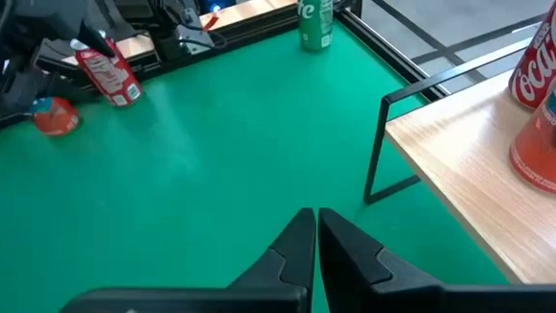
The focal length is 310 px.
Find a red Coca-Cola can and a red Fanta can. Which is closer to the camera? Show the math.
Red Coca-Cola can: at (108, 71), depth ≈ 50.9 cm
Red Fanta can: at (554, 155), depth ≈ 21.6 cm
Depths: 21.6 < 50.9
Answer: red Fanta can
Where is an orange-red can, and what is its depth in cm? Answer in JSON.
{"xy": [56, 115], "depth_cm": 51.1}
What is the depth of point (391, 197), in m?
0.420
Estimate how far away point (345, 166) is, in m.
0.456
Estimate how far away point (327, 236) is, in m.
0.088
